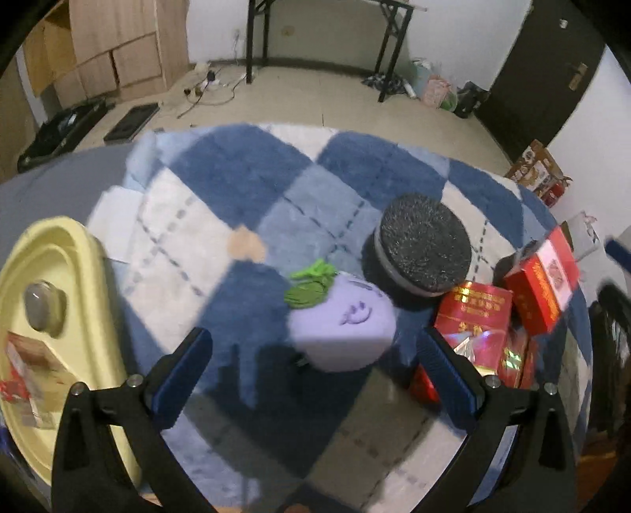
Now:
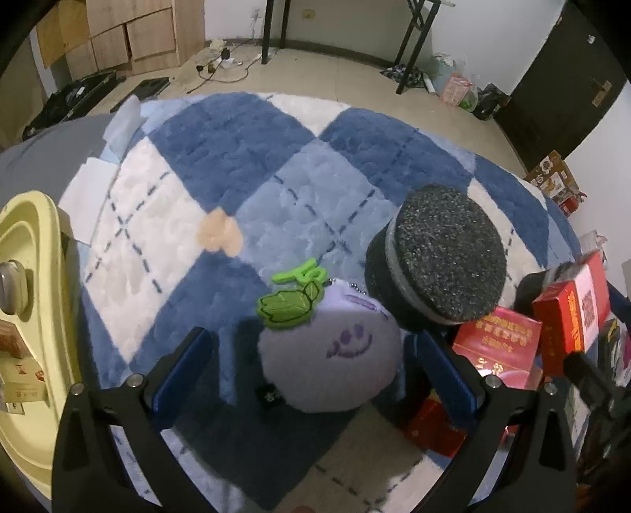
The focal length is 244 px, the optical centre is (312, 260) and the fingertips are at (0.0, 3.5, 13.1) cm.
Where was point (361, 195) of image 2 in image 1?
[354, 206]
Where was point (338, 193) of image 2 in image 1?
[335, 206]
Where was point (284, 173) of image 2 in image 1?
[290, 193]
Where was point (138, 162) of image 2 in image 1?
[163, 190]
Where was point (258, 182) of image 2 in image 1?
[271, 203]
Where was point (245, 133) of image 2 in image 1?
[254, 162]
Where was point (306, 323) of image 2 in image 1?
[322, 303]
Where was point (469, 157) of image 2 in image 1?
[443, 163]
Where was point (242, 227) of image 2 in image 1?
[263, 239]
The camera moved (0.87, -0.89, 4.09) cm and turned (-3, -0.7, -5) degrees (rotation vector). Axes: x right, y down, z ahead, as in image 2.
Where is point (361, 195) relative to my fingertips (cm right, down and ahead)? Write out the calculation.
Match in image 1: (354, 206)
Lens distortion: small
With the camera's turn undone = (354, 206) rotated by (3, 0.7, 5) degrees = (363, 196)
Parallax in x = 363 - 361 = 2 px, too small to triangulate
Depth by eye ~ 15.8 cm
Right of the camera ~ 3.3 cm
Down from the camera ~ -4.4 cm
From the fingertips = (right, down, depth) - fingertips = (3.3, -4.4, 15.8) - (0.0, 3.5, 13.1) = (3.3, -7.9, 2.7) cm
Between the fingers? no
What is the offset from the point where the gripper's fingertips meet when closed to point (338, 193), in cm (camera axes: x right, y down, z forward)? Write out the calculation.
Match in image 1: (335, 206)
Lens distortion: small
With the camera's turn undone = (335, 206) rotated by (3, 0.7, 5) degrees = (344, 195)
Parallax in x = 344 - 338 = 6 px, too small to triangulate
Depth by eye ~ 15.6 cm
Right of the camera = (x - centre x) * depth / focal length = (338 - 312) * 15.6 / 244 = 1.7 cm
Down from the camera = (y - centre y) * depth / focal length = (193 - 260) * 15.6 / 244 = -4.3 cm
From the fingertips = (right, down, depth) - fingertips = (1.7, -4.3, 15.6) - (0.0, 3.5, 13.1) = (1.7, -7.8, 2.5) cm
Between the fingers? no
